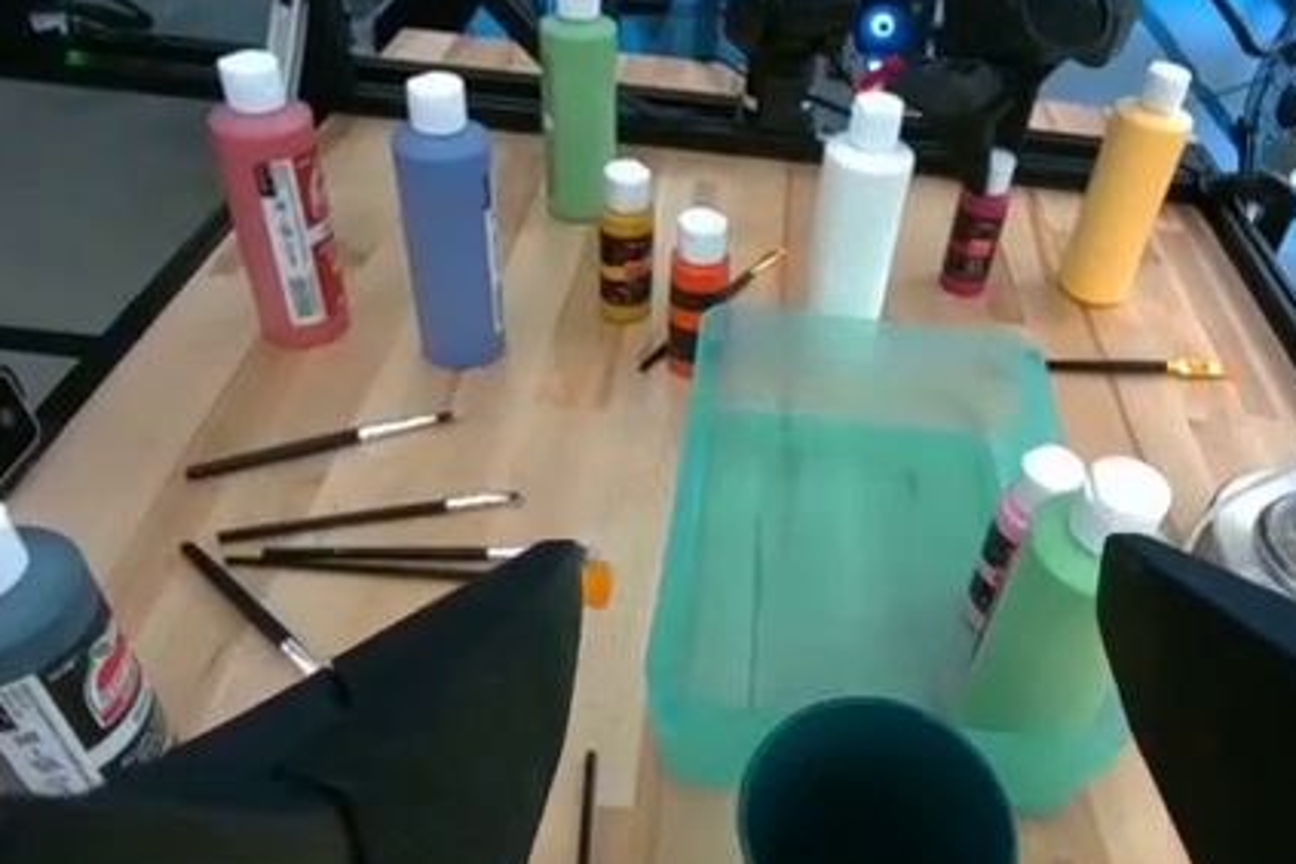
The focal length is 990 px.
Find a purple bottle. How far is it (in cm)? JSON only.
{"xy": [439, 139], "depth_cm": 49.2}
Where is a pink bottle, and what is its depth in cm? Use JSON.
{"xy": [261, 124], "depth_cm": 49.2}
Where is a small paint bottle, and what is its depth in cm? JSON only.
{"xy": [981, 206], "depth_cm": 65.3}
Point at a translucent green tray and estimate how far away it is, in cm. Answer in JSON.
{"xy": [868, 424], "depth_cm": 58.1}
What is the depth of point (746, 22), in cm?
76.2
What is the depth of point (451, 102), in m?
0.49
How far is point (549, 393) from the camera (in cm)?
57.1
